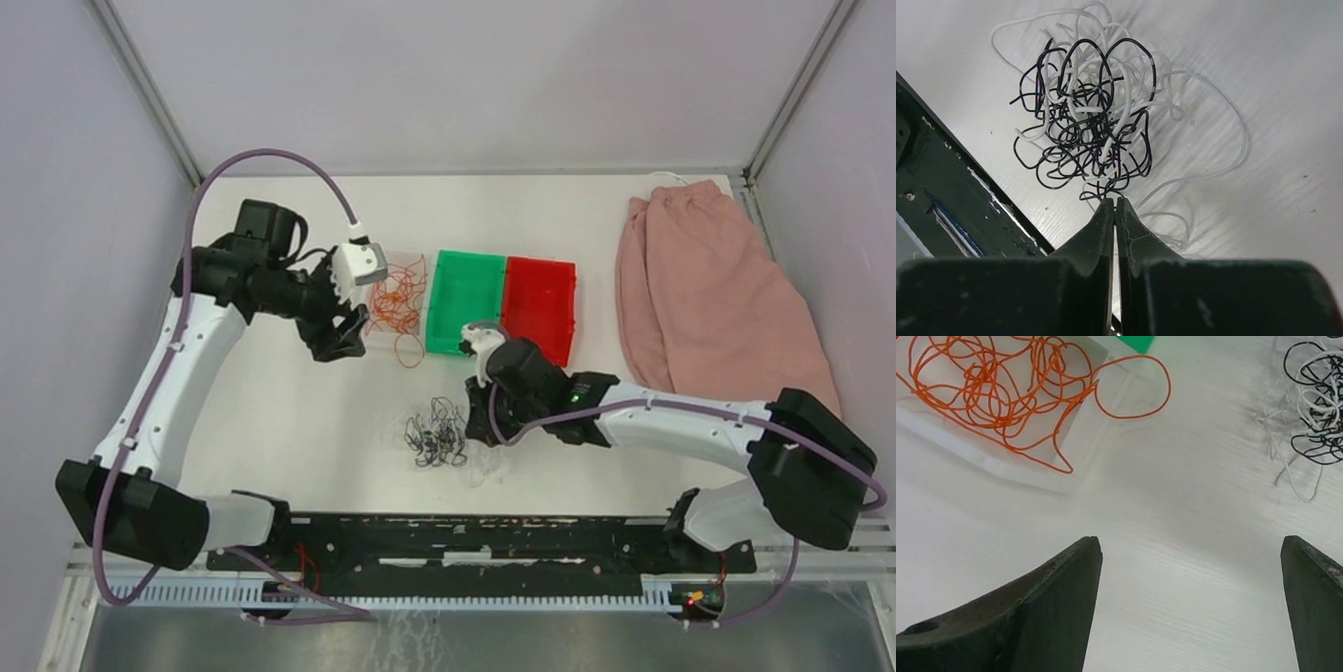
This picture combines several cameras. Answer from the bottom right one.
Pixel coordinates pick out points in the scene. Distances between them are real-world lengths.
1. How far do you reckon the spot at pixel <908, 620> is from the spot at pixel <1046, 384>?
24.2 centimetres
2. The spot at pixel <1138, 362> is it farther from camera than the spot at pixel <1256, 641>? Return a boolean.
false
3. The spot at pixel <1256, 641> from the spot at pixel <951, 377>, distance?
34.2 centimetres
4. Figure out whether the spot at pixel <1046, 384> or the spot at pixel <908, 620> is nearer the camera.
the spot at pixel <1046, 384>
